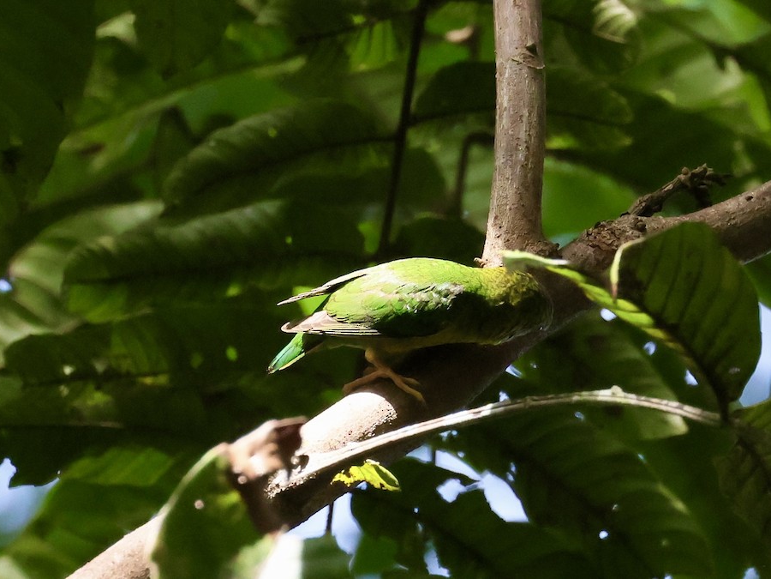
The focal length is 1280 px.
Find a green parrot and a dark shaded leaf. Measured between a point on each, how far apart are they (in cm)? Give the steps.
Green parrot: pixel (415, 313), depth ≈ 54.0 cm
Dark shaded leaf: pixel (589, 492), depth ≈ 63.7 cm
Offset across the image ≈ 12.2 cm
Depth offset = 63.7 - 54.0 = 9.7 cm
Distance = √(offset across the image² + depth offset²) = √(12.2² + 9.7²) = 15.6 cm
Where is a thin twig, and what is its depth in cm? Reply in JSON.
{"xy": [496, 413], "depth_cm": 46.6}
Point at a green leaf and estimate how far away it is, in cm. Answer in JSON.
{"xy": [209, 259], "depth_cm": 71.2}
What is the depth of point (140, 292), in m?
0.717
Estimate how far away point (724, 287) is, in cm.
44.9
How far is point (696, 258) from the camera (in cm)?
44.3
